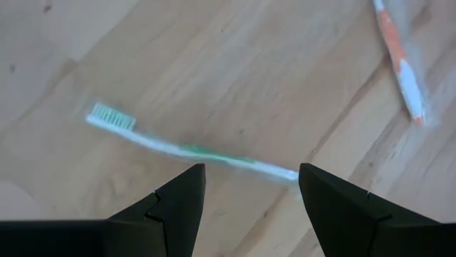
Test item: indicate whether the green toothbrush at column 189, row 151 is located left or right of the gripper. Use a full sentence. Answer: To grasp the green toothbrush at column 189, row 151, the jaws have to slide left.
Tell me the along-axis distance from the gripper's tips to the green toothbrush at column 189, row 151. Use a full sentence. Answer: Measured along the approach axis, the fingertips are short of the green toothbrush at column 189, row 151 by 76mm.
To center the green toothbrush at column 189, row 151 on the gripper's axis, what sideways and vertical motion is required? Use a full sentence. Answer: To line the gripper up with the green toothbrush at column 189, row 151 in its own frame, it should move 44mm left and 26mm down.
